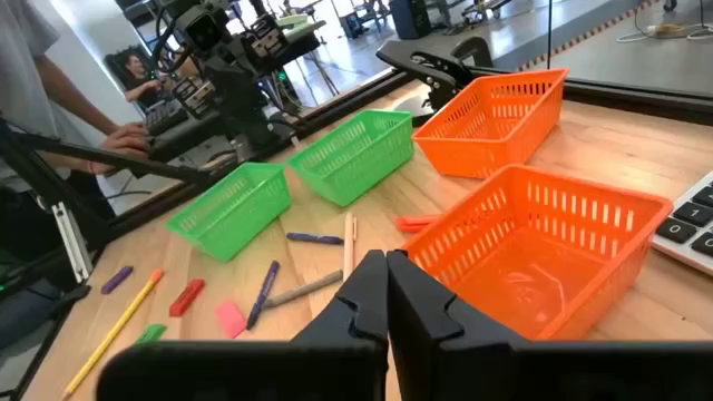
Seen from the wrist camera, the green perforated plastic bin at (234, 211) is offset from the fingertips by 15.8 cm to the left.
The along-axis distance from the fingertips to the green perforated plastic bin at (234, 211) works out to 31.6 cm.
